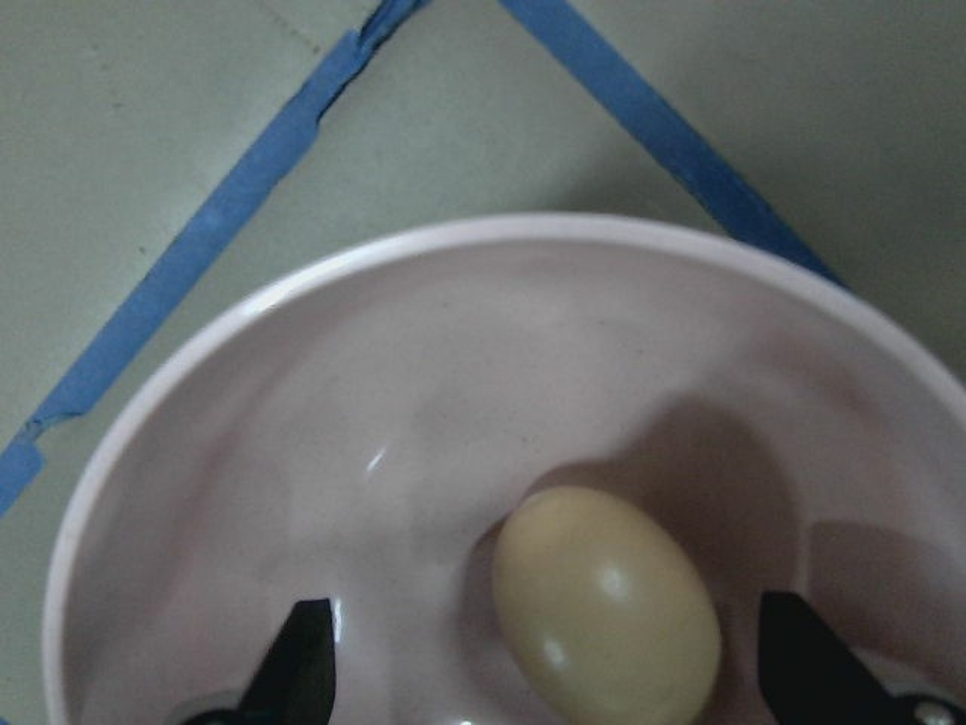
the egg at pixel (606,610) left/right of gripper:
right
